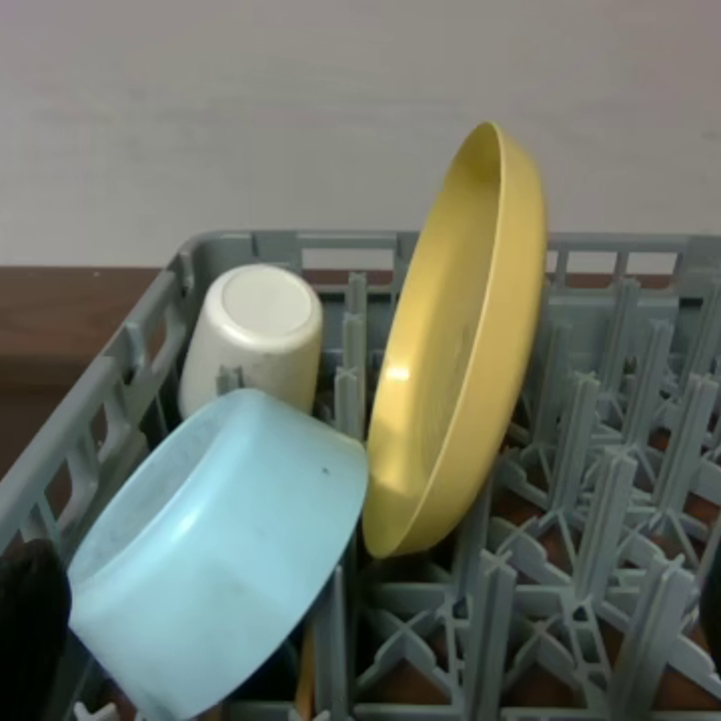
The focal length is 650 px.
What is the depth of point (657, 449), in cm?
38.5
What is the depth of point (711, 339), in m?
0.424
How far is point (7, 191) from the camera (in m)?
0.597
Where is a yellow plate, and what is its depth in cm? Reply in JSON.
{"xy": [475, 363], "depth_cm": 19.0}
